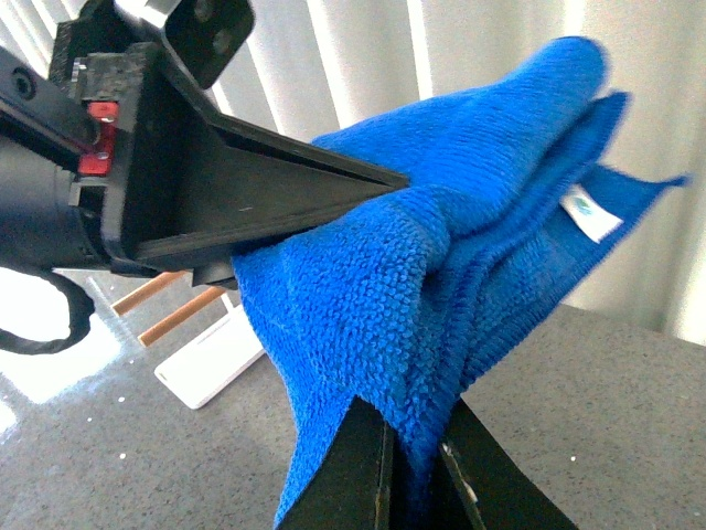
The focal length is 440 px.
Given the point at [552, 337] and the point at [362, 268], return the one farther from the camera. Tell me briefly. -> The point at [552, 337].
Give me the depth of the point at [314, 247]. Tell me briefly. -> 4.2 inches, roughly.
Are the camera and the point at [125, 27] separated by more than 10 inches? Answer yes or no. -> No
Give an estimate of the distance between the point at [314, 247] and the point at [362, 268]. Tell me briefly. -> About 0.8 inches apart.
Need the farther of the point at [348, 266] and the point at [72, 169] from the camera. Tell me briefly. -> The point at [72, 169] is the more distant one.
What's the camera depth reading for the point at [538, 207]? Tell me briefly. -> Maybe 4.9 inches.
What's the as-the-crow-flies distance from the point at [538, 207] to the point at [348, 266]? Tell me briefly. -> About 2.5 inches, straight-line.
